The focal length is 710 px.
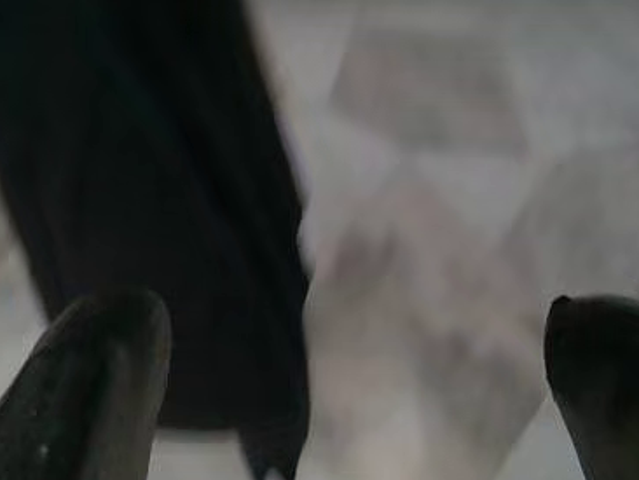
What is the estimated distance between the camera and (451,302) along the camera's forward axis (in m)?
0.878

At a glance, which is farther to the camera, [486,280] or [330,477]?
[486,280]

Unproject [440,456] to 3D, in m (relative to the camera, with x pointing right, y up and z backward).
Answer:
(0.131, -0.236, -0.773)

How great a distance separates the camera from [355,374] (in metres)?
0.832

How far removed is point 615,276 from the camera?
2.916 feet

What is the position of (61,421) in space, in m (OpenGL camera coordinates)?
(-0.023, -0.016, -0.062)

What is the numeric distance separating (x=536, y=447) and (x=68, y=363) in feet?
2.571

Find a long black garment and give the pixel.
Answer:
(123, 142)

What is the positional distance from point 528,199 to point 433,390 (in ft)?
0.996

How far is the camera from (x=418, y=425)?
796mm

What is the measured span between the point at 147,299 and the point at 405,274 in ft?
2.693

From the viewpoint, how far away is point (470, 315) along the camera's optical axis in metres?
0.868

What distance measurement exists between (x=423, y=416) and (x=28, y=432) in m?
0.775

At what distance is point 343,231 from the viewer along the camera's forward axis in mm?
940

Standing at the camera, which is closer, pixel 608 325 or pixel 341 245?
pixel 608 325

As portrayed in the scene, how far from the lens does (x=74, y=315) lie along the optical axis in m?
0.080

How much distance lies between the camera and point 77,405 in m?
0.064

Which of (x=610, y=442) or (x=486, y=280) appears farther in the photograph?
(x=486, y=280)
